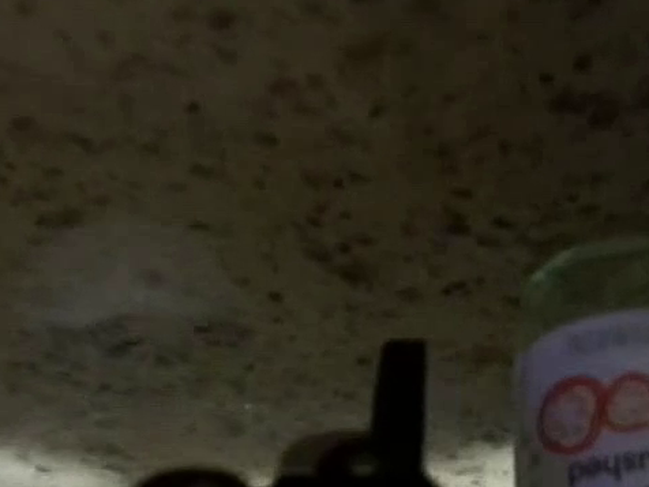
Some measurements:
The point at <502, 243> — depth in meters?
Somewhere near 0.173 m.
What depth does the camera see the point at <492, 193> at in meters?
The depth is 0.161 m.
What's the camera depth reading for the point at <126, 206> in meters?
The camera is 0.175 m from the point at <126, 206>.
Which is the closer of the two, the point at <363, 366> or the point at <349, 41>?
The point at <349, 41> is the nearer one.
camera to the point at <143, 400> distance pls
Give it in meters.
It's about 0.236 m away.
Let me know the depth of the point at <323, 381>. Give it in meters.
It's about 0.221 m away.
How distant is the point at <502, 243> from the point at <363, 366> in meters?
That's roughly 0.054 m.
